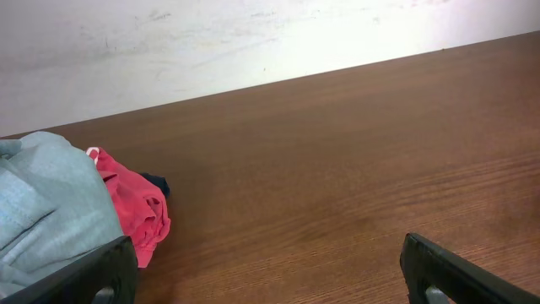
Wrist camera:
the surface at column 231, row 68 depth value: 59.0 centimeters
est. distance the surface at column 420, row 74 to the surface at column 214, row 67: 43.9 centimeters
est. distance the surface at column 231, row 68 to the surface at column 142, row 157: 27.1 centimeters
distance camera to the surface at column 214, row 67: 58.1 centimeters
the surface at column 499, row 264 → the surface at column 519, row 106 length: 33.4 centimeters
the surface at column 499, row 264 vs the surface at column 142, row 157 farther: The surface at column 142, row 157
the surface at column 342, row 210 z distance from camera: 31.0 centimeters
